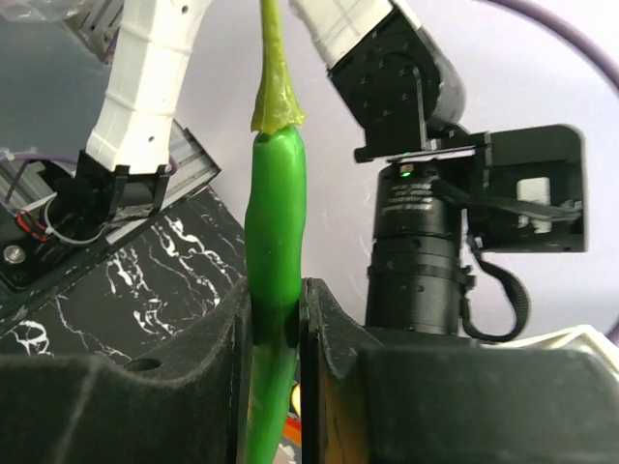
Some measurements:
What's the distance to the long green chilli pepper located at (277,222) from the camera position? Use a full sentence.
The camera is separated from the long green chilli pepper located at (277,222) by 10.7 cm.
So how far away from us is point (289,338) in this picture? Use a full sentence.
Point (289,338) sits 12.4 cm from the camera.
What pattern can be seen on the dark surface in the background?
The dark surface has a marble-like pattern of irregular white veins.
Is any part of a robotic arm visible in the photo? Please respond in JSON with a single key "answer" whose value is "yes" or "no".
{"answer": "yes"}
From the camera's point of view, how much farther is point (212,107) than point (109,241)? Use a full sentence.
The depth gap between point (109,241) and the farther point (212,107) is 17.2 cm.
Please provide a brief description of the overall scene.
A glossy green chilli pepper is positioned upright between the dark jaws of a gripper. Behind it are white and black robotic arm parts with cables, set against a pale wall. A dark surface with white veining lies below them.
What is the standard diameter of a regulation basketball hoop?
18 inches (about 46 centimetres)
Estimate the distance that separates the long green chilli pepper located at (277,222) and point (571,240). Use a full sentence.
The 3D distance between the long green chilli pepper located at (277,222) and point (571,240) comes to 17.9 cm.
